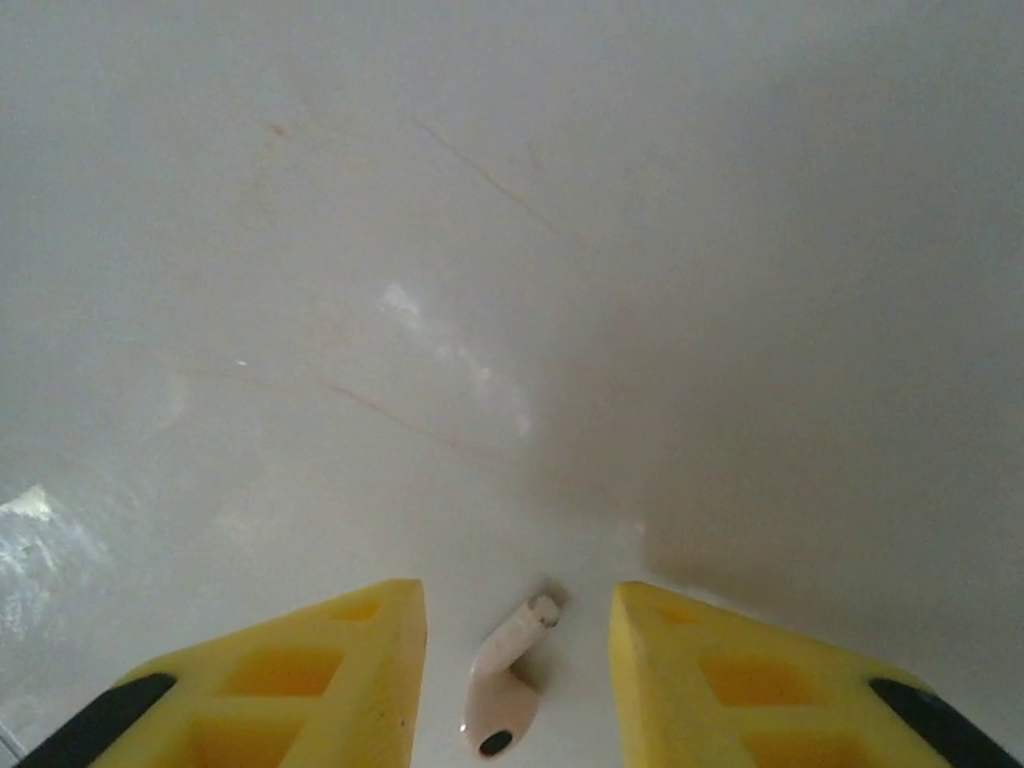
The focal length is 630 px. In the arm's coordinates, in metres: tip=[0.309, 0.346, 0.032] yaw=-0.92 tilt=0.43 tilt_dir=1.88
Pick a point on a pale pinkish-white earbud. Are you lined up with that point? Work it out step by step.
Pale pinkish-white earbud: at (503, 684)
Spot straight below the gripper: (550, 559)
Offset right in the image: about -0.008 m
Offset up in the image: about -0.028 m
Image right, in the arm's axes = (cos(yaw), sin(yaw)) = (cos(-0.92), sin(-0.92)) = (0.606, -0.796)
Image up, in the arm's axes = (-sin(yaw), cos(yaw)) = (0.796, 0.606)
Move = offset right * image right + offset up * image up = -0.008 * (0.606, -0.796) + (-0.028) * (0.796, 0.606) = (-0.027, -0.011) m
Target = tip + move = (0.309, 0.346) + (-0.027, -0.011) = (0.282, 0.335) m
Distance to move = sqrt((-0.027)^2 + (-0.011)^2) = 0.029 m
Lined up (within 0.02 m)? 0.029 >= 0.02, so no
